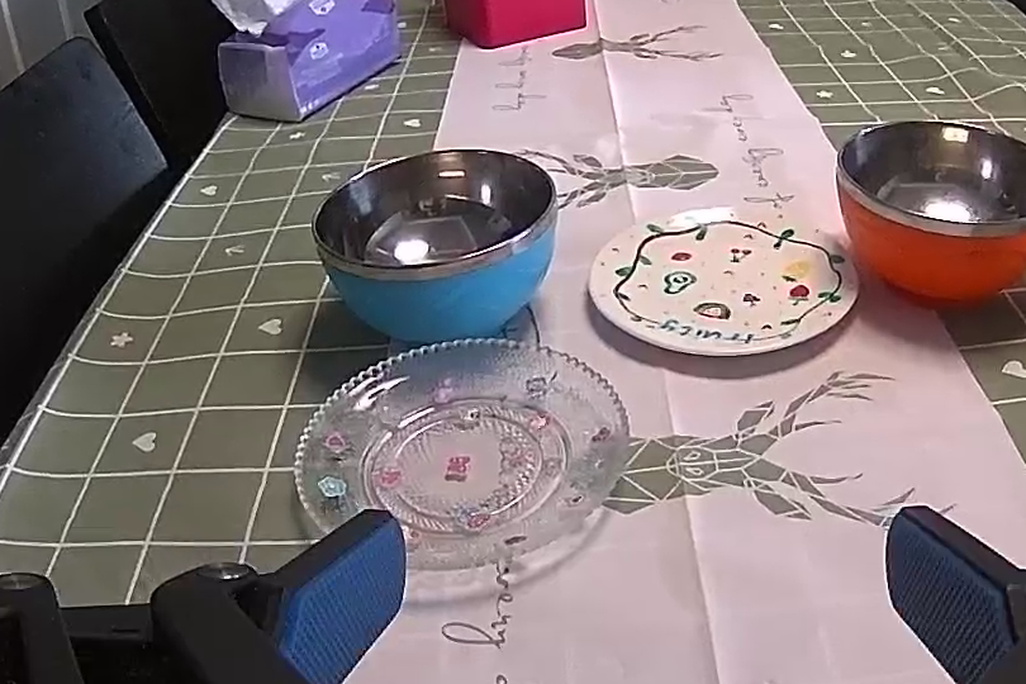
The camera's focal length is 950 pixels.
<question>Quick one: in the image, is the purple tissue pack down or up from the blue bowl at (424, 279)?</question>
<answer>up</answer>
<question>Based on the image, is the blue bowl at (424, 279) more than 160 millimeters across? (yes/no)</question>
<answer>no</answer>
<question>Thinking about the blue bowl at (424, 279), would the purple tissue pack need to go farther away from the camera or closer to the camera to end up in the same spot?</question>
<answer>closer</answer>
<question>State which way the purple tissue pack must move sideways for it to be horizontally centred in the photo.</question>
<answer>right</answer>
